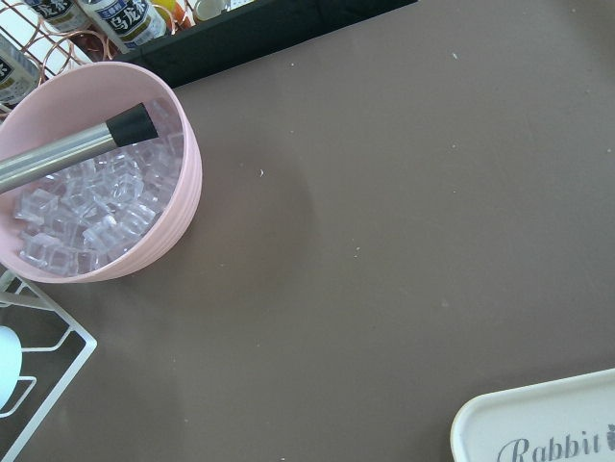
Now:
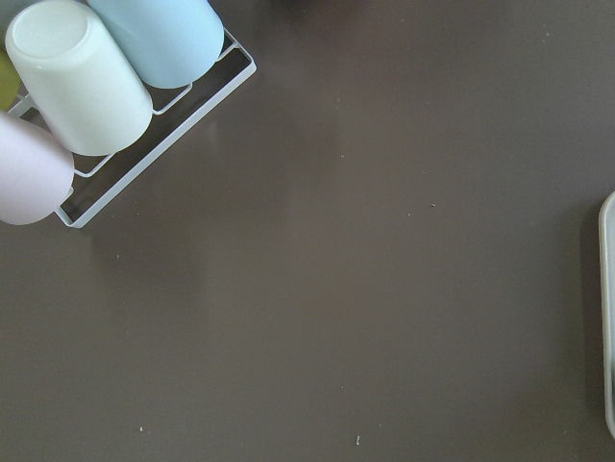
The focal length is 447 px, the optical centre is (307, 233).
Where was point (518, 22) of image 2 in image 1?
[328, 241]
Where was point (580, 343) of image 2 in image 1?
out of view
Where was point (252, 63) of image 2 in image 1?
[89, 341]
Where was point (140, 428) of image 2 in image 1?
out of view
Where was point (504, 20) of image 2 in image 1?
[315, 242]
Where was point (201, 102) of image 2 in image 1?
[49, 391]
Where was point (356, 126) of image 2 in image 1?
[194, 385]
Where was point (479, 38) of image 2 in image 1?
[294, 266]
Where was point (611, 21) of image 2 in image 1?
[417, 218]
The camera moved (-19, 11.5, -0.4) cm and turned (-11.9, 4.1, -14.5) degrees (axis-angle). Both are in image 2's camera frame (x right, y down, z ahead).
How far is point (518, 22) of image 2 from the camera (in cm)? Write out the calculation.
Match in image 1: (328, 241)
Lens distortion: small
Corrected for the turn = (328, 241) rotated by (11.9, -4.1, 14.5) degrees = (305, 149)
Parallax in x = 305 - 518 = -213 px
Pixels from centre = 305 - 307 = -2 px
Depth = (focal length * move right - pixels from centre * move ahead) / parallax = (447 * (-19) - (-2) * (-0.4)) / (-213) = (-8493 - 0.8) / (-213) = -8493.8 / (-213) = 39.9 cm
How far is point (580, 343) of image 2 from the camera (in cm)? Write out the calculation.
Match in image 1: out of view, so can't triangulate
Estimated depth: about 36.2 cm
